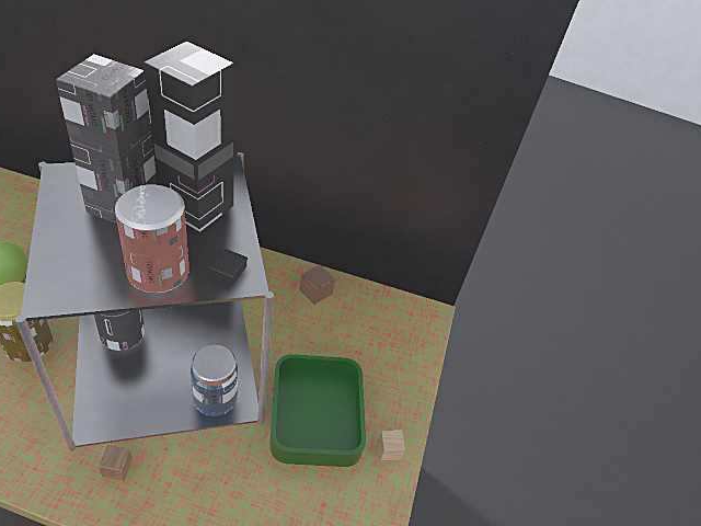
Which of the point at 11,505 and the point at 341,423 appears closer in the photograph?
the point at 11,505

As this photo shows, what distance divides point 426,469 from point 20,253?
126.5 cm

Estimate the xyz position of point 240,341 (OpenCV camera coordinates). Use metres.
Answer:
(-0.190, 0.135, 1.047)

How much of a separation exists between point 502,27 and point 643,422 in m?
1.576

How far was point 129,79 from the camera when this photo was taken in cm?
66.6

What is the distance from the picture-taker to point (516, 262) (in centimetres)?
246.6

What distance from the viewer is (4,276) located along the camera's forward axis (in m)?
1.016

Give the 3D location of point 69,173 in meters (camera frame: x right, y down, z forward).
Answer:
(-0.394, -0.125, 0.834)

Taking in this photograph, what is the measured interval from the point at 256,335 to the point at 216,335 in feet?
0.231

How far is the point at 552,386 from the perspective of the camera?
2.074 metres

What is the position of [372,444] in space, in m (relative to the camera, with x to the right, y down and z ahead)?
(0.034, 0.283, 0.957)

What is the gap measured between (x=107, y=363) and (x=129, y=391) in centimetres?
6.8

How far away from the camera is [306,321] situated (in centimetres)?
110.4

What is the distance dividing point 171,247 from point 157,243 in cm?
1.9

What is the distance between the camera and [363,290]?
117.5 cm

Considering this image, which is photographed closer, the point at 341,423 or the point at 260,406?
the point at 260,406

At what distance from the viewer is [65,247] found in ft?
2.430

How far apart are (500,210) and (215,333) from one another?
6.161 feet

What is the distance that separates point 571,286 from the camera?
2.414 metres

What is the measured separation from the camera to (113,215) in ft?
2.526
